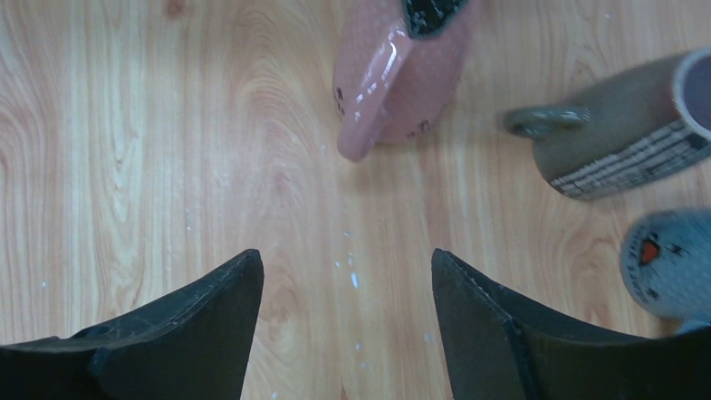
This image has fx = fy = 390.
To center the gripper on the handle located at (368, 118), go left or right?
right
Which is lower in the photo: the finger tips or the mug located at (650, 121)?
the finger tips
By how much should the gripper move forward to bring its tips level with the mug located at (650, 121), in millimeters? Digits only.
59
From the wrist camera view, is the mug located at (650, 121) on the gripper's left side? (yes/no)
no
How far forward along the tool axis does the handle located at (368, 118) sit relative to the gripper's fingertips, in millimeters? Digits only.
62
